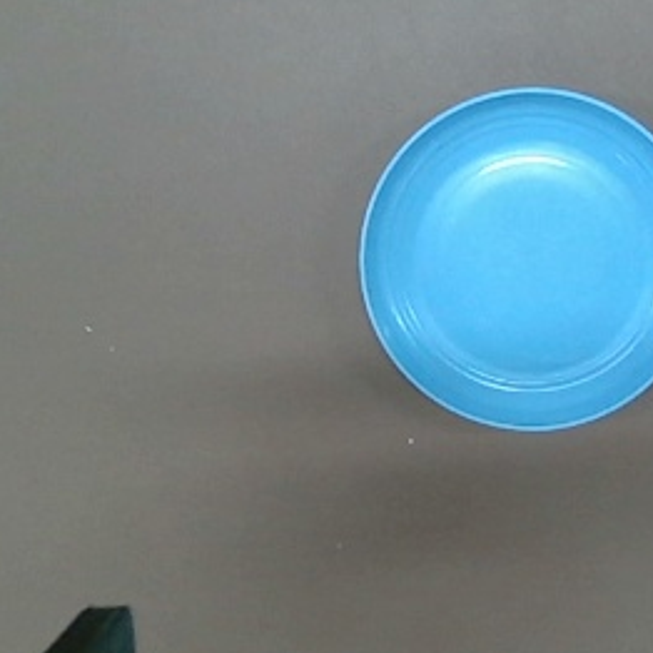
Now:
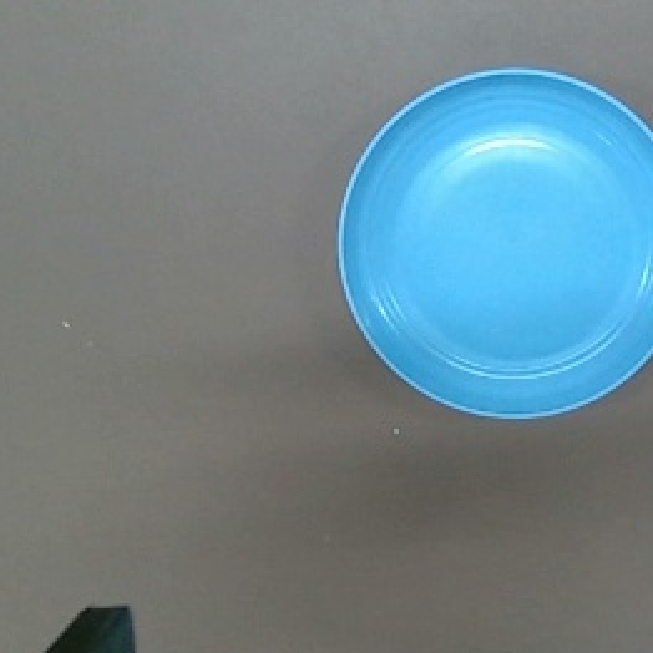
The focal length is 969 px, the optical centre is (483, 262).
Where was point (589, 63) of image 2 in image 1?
[608, 84]
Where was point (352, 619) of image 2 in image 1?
[362, 627]
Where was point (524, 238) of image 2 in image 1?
[541, 253]
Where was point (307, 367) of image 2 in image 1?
[325, 376]
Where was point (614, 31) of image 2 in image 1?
[633, 53]
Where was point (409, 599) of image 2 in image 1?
[419, 609]
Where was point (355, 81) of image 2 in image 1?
[379, 96]
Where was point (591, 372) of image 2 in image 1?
[605, 387]
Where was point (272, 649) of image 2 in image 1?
out of view
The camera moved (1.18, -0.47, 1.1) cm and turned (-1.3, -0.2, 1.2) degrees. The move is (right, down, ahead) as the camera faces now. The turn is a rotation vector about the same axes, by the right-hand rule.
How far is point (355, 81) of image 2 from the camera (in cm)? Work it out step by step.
In image 1: (379, 96)
Lens distortion: small
Corrected for the turn = (379, 96) rotated by (1.3, 0.2, -1.2) degrees = (378, 76)
Shift in x = 378 − 355 = 23 px
Pixels from centre = 378 − 483 = -105 px
Depth = (focal length × move right − pixels from centre × move ahead) ÷ shift = (969 × 1.18 − (-105) × 1.1) ÷ 23 = (1143.42 − (-115.5)) ÷ 23 = 1258.92 ÷ 23 = 54.7 cm
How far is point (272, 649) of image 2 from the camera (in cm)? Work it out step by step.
In image 1: out of view, so can't triangulate
Depth ≈ 60.3 cm
